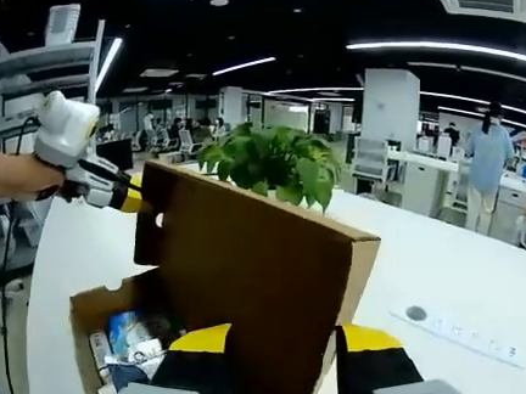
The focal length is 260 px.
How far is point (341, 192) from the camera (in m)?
1.130
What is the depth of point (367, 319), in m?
0.391
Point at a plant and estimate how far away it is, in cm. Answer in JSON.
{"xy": [287, 161], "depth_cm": 59.8}
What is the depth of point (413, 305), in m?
0.417
